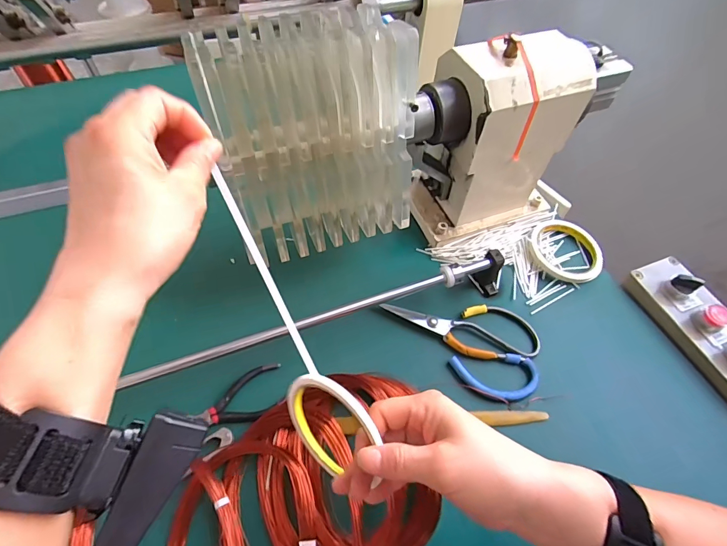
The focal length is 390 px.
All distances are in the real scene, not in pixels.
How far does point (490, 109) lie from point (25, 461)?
39.5 centimetres

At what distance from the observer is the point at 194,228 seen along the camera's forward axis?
210 millimetres

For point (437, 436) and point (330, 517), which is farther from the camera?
point (330, 517)

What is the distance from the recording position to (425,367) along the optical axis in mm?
438

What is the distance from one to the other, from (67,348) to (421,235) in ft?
1.364

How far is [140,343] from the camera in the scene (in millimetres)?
350

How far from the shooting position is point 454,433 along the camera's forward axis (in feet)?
0.782

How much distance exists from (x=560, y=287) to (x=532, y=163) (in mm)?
159

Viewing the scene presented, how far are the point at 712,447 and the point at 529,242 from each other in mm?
278

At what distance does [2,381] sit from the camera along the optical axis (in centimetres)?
16.2

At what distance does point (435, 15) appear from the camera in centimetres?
46.7

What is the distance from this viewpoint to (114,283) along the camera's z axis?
0.178 metres

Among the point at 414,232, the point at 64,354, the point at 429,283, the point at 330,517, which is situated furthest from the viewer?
the point at 414,232

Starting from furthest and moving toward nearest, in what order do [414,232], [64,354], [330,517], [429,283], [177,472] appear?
[414,232]
[429,283]
[330,517]
[177,472]
[64,354]

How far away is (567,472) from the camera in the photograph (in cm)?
23.7

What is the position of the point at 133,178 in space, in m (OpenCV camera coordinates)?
(-0.108, -0.044, 0.185)

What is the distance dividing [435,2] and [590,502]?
0.509 metres

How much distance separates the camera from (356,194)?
15.02 inches

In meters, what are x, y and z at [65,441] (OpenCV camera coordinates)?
(-0.122, 0.069, 0.163)

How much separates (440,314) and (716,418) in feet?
0.970

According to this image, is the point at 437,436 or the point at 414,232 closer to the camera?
the point at 437,436

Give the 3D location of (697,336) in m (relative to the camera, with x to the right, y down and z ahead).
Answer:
(0.384, 0.072, 0.445)

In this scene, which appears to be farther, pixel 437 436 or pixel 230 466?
pixel 230 466
